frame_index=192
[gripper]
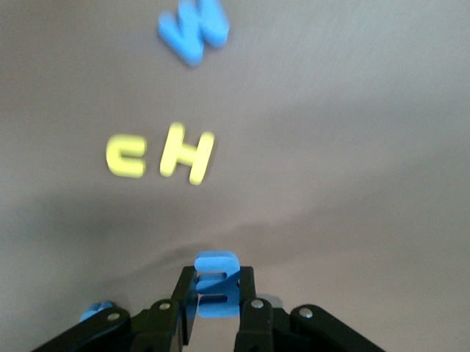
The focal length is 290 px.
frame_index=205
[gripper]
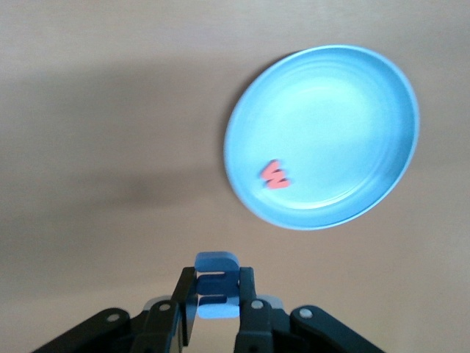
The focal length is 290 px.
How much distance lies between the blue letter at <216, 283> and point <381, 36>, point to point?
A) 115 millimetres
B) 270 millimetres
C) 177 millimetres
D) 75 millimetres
B

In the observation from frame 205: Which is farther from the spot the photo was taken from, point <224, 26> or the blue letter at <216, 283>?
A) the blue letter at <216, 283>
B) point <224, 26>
B

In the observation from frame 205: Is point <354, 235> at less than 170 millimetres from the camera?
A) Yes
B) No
B

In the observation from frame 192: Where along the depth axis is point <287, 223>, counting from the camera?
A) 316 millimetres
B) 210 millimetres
B

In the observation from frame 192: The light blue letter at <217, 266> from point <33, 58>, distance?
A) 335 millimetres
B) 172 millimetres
B

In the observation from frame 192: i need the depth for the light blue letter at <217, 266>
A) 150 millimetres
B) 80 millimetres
A

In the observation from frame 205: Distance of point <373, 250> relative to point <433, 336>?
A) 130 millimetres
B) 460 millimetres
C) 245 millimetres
C

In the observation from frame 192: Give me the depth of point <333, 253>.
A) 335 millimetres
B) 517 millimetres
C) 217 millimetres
C

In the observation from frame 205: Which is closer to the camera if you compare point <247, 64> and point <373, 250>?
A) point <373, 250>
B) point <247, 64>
B

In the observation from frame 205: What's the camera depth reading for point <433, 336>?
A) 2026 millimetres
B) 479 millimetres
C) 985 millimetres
B

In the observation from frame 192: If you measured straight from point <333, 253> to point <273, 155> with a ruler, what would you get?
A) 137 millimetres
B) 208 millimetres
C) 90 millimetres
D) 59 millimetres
C

